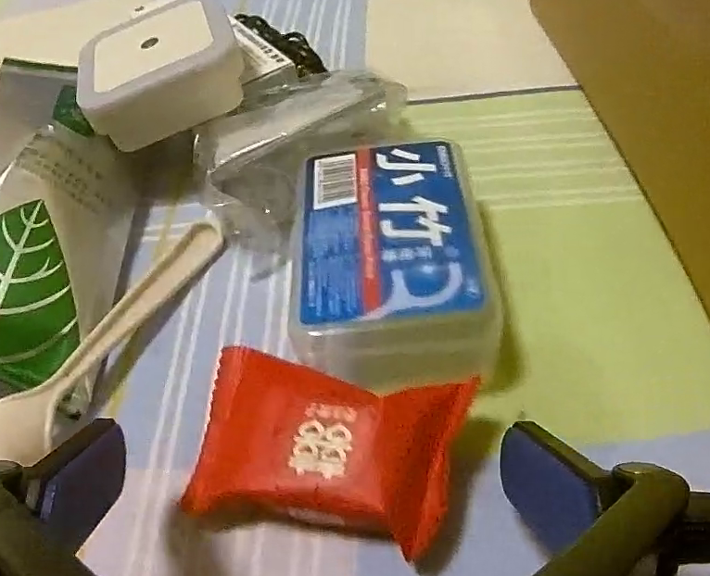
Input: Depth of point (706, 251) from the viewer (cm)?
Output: 19.0 cm.
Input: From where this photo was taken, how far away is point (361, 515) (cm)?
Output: 15.7 cm.
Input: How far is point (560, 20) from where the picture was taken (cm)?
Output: 29.2 cm.
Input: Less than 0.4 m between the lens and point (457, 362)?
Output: Yes.
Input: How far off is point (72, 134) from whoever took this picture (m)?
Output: 0.237 m.
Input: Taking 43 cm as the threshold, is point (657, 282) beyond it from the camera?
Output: No.
